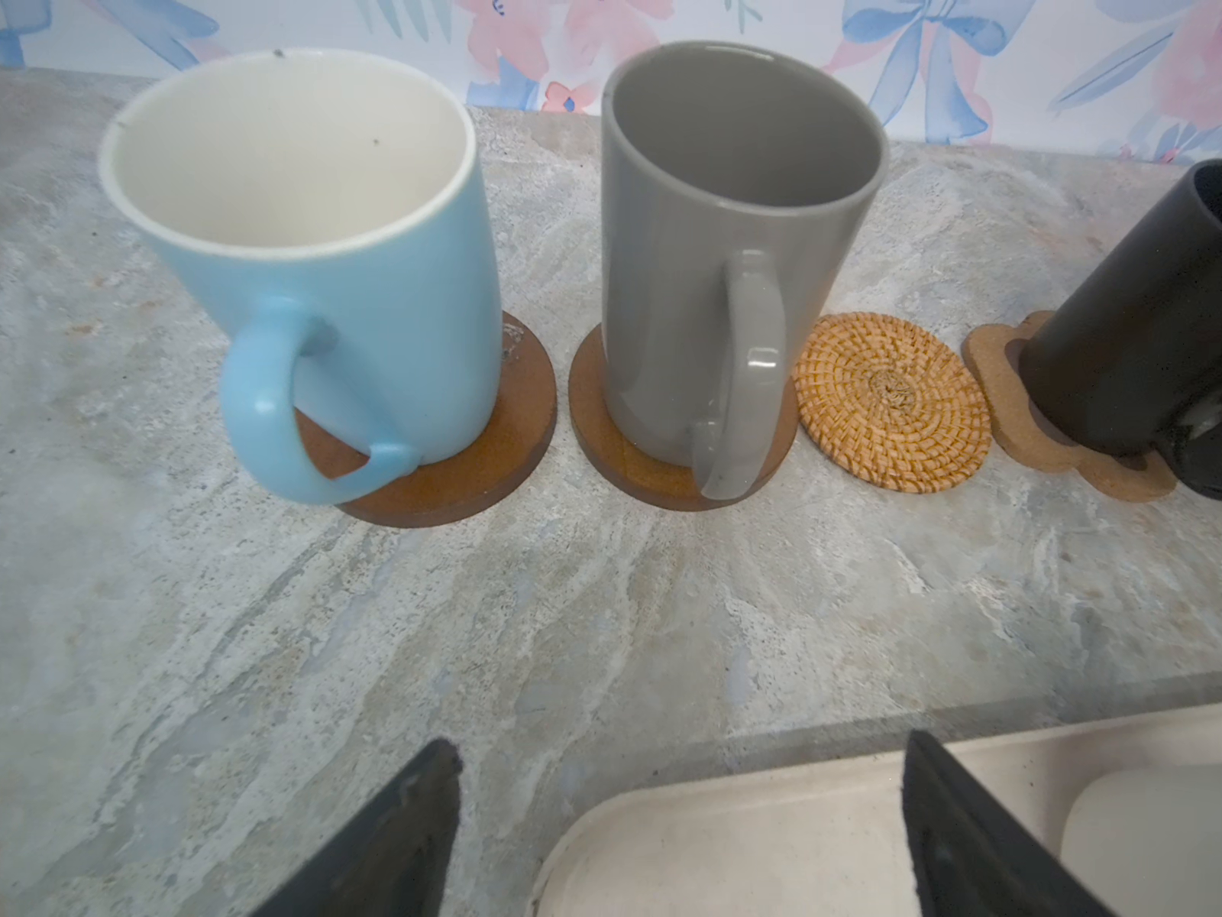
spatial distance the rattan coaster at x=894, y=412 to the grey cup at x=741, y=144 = 143 millimeters
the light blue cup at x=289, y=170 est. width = 72 millimeters
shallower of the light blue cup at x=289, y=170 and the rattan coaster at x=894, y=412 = The light blue cup
